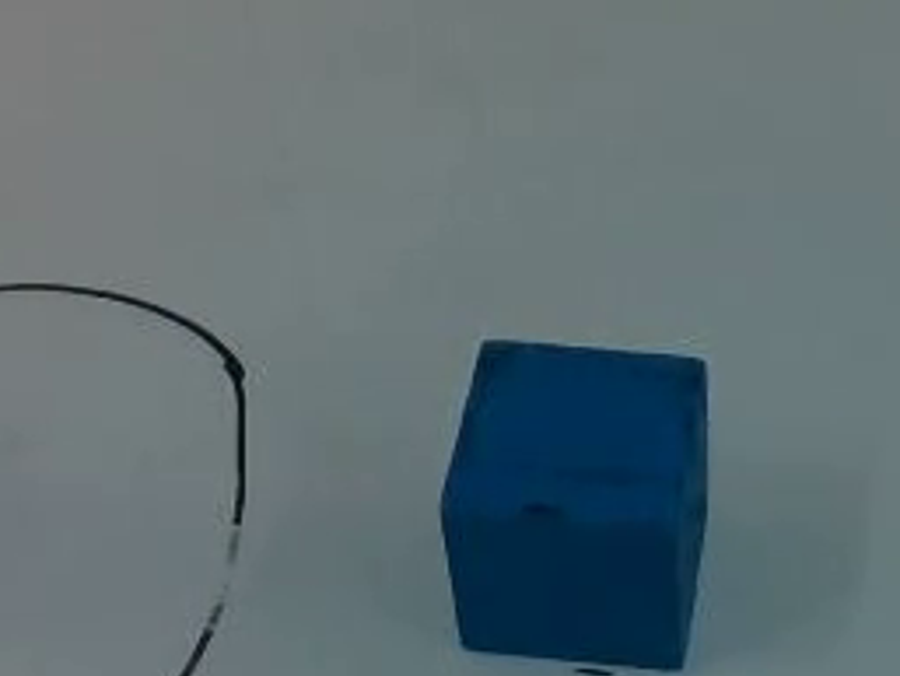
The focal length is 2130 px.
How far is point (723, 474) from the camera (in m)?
0.502
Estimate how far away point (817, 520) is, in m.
0.491
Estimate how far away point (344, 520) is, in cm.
49.7
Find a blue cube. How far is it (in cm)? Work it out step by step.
Location: (579, 460)
Edge pixels: (560, 658), (589, 348)
Size in the image = √((589 - 560)² + (658 - 348)²) = 311 px
Actual size ≈ 6.7 cm
Depth = focal length · actual size / size in the image = 2130 · 6.7 / 311 = 45.9 cm
